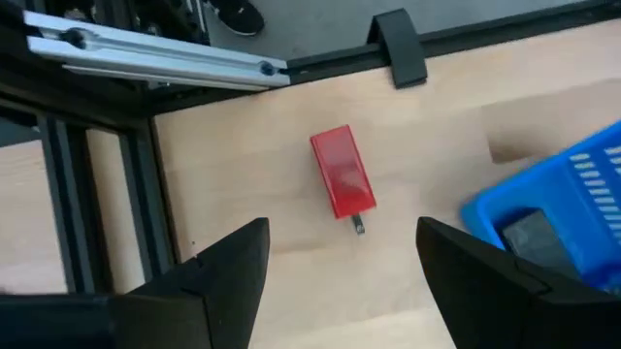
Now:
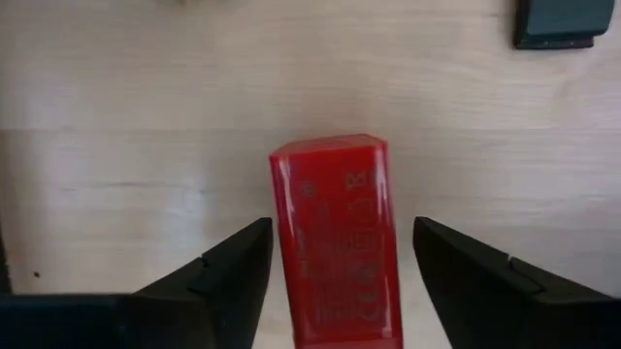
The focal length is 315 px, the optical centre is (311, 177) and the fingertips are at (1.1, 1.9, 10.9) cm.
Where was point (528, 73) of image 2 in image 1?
[405, 97]
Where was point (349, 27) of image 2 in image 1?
[327, 94]
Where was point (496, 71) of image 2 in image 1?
[391, 99]
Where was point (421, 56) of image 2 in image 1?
[360, 99]
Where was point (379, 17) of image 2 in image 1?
[340, 88]
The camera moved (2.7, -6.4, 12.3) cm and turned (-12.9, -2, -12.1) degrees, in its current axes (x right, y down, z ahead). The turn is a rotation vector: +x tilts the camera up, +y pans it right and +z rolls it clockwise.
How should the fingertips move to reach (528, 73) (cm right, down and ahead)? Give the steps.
Same point in image 1: (405, 97)
Lens distortion: small
With the camera's turn undone = (405, 97) rotated by (12.9, 2, 12.1) degrees = (449, 40)
Disparity in x = 449 - 528 = -79 px
Pixels from centre = 449 - 311 = 138 px
Depth = (focal length * move right - pixels from centre * move ahead) / disparity = (315 * 2.7 - 138 * 12.3) / (-79) = (850.5 - 1697.4) / (-79) = -846.9 / (-79) = 10.7 cm
Right of the camera = (x - centre x) * depth / focal length = (528 - 311) * 10.7 / 315 = 7.4 cm
Down from the camera = (y - centre y) * depth / focal length = (73 - 177) * 10.7 / 315 = -3.5 cm
Offset = (right, down, depth) - fingertips = (7.4, -3.5, 10.7) - (1.1, 1.9, 10.9) = (6.3, -5.4, -0.2) cm
Would the fingertips close on that exact spot? no
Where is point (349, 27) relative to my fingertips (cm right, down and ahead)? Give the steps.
Same point in image 1: (327, 94)
Lens distortion: small, but the point shifts too little to triangulate reliably
Estimated depth ~ 10.5 cm
Right of the camera = (x - centre x) * depth / focal length = (349 - 311) * 10.5 / 315 = 1.3 cm
Down from the camera = (y - centre y) * depth / focal length = (27 - 177) * 10.5 / 315 = -5.0 cm
Offset = (right, down, depth) - fingertips = (1.3, -5.0, 10.5) - (1.1, 1.9, 10.9) = (0.2, -6.9, -0.4) cm
Would the fingertips close on that exact spot? no
